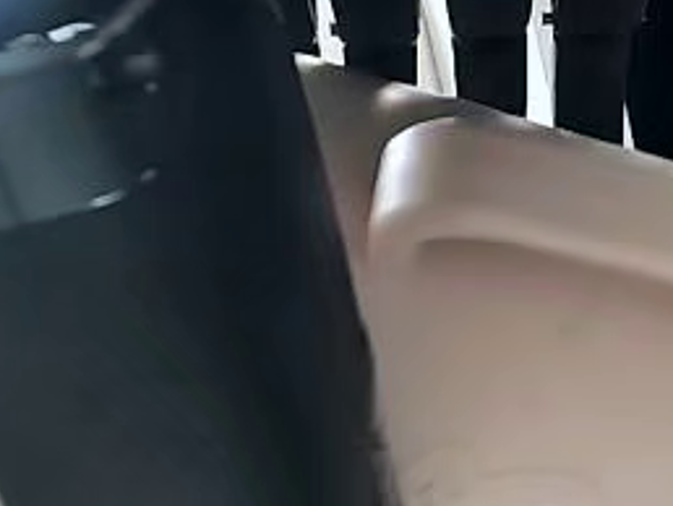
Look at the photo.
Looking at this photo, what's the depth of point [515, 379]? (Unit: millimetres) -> 95 mm
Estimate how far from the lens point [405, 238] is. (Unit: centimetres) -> 9.0 cm
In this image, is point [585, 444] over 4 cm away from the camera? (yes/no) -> Yes
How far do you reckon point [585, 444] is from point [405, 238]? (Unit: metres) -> 0.034 m
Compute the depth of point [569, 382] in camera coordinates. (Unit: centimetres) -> 9.6 cm
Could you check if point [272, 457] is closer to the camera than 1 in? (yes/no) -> No
